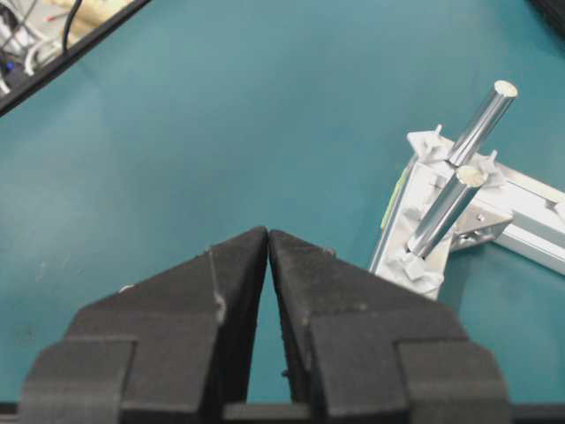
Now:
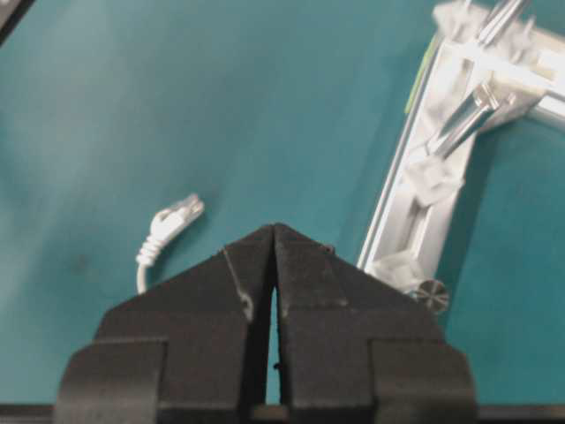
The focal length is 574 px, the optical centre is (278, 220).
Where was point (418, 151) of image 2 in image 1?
[397, 248]
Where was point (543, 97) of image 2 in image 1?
[511, 218]
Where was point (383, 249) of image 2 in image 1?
hidden
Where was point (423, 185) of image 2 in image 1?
[404, 278]
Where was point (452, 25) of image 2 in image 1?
[424, 148]
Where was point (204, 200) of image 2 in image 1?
hidden
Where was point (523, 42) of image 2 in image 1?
[490, 167]
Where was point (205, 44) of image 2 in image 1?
[190, 150]
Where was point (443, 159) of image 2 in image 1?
[422, 258]
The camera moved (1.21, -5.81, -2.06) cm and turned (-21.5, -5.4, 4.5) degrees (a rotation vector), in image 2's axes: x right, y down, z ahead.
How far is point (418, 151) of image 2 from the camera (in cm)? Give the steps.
Same point in image 1: (397, 248)
Lens distortion: small
With the camera's turn undone = (397, 248) rotated by (21.5, 5.4, -4.5) degrees = (457, 11)
Disparity in y = 11 - 151 = -140 px
Pixels from centre = 11 - 220 = -209 px
Depth = (focal length × move down - pixels from centre × move ahead) / disparity = (574 × (-5.81) - (-209) × (-2.06)) / (-140) = (-3334.94 - 430.54) / (-140) = -3765.48 / (-140) = 26.9 cm
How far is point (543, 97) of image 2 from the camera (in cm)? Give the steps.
Same point in image 1: (511, 218)
Lens distortion: small
With the camera's turn undone = (511, 218) rotated by (21.5, 5.4, -4.5) degrees = (590, -38)
Disparity in y = -38 - 97 = -135 px
Pixels from centre = -38 - 220 = -258 px
Depth = (focal length × move down - pixels from centre × move ahead) / disparity = (574 × (-5.81) - (-258) × (-2.06)) / (-135) = (-3334.94 - 531.48) / (-135) = -3866.42 / (-135) = 28.6 cm
